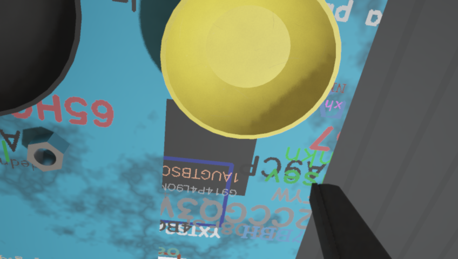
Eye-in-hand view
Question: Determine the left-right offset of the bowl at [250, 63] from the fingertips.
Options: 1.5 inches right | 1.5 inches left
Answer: 1.5 inches right

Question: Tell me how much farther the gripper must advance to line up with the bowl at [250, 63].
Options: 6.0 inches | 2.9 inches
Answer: 6.0 inches

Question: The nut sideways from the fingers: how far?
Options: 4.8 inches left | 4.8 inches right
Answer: 4.8 inches left

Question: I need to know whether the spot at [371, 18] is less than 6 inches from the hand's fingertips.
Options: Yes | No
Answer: No

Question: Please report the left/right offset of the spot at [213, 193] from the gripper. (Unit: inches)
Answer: 0.4 inches right

